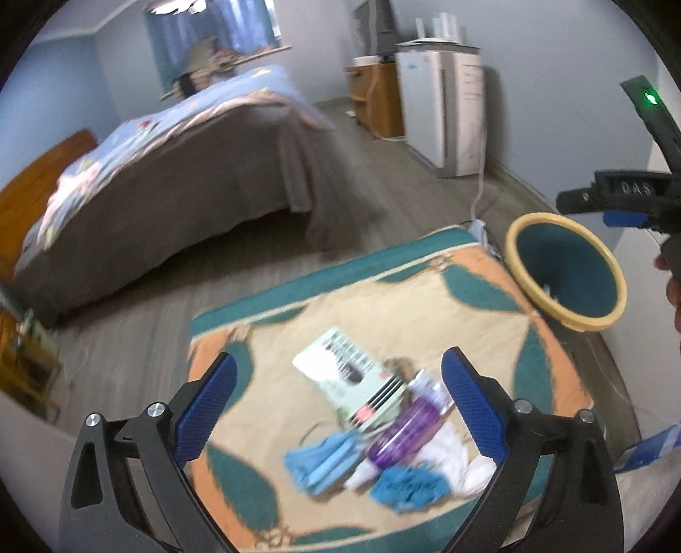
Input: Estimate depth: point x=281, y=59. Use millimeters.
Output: About 2104 mm.
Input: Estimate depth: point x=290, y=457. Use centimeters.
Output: About 22.2 cm.
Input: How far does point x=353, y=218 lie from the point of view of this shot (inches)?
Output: About 35.9 in.
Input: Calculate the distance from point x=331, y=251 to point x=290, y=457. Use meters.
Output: About 0.651 m.
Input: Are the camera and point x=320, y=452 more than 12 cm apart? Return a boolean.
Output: True
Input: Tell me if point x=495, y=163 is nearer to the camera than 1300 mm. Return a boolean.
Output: True
